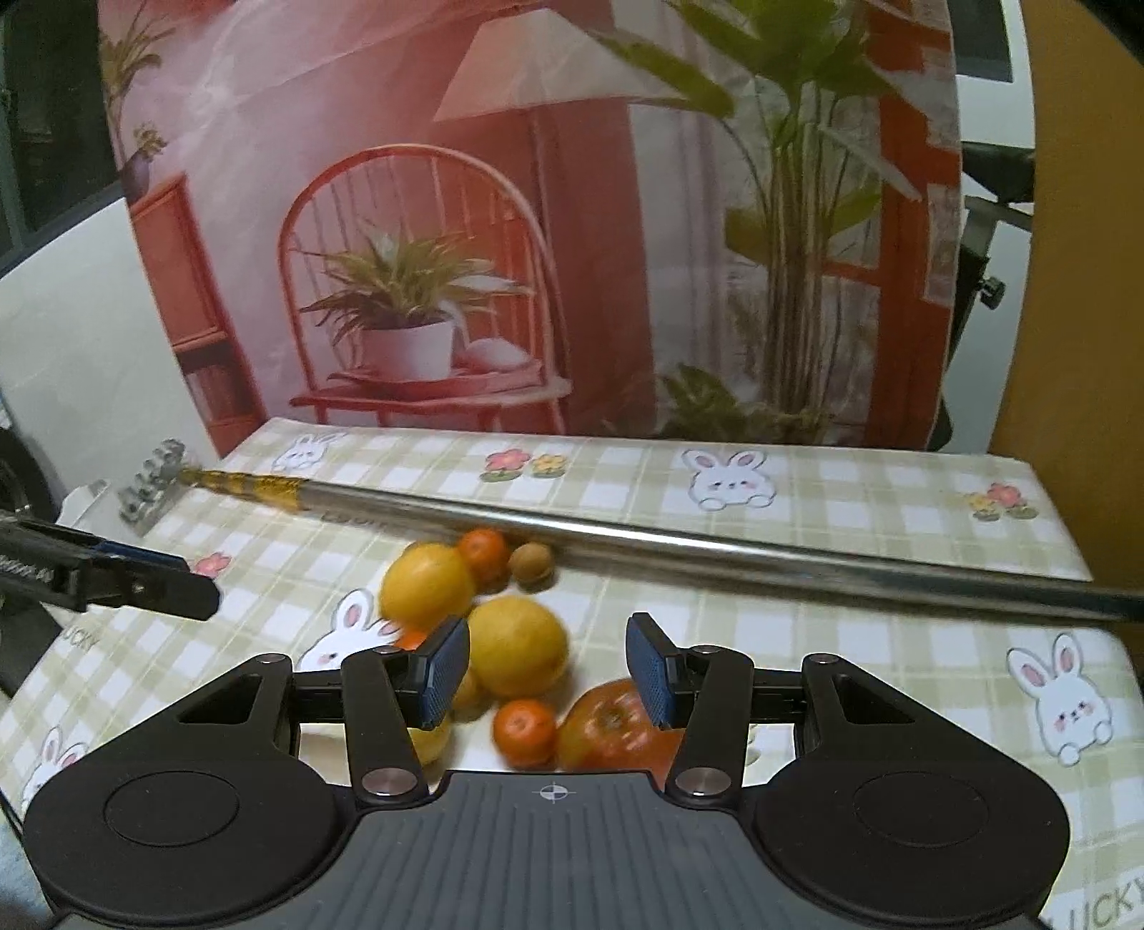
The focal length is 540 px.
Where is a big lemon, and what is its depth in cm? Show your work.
Pixel: (518, 644)
Opposite edges: (517, 595), (520, 696)
Size in the image = √((520 - 517)² + (696 - 595)²) = 101 px
Physical size ≈ 5.6 cm
Depth = focal length · physical size / size in the image = 540 · 5.6 / 101 = 29.9 cm
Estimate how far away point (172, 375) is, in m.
1.122
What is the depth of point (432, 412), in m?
0.775
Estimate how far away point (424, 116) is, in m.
0.503
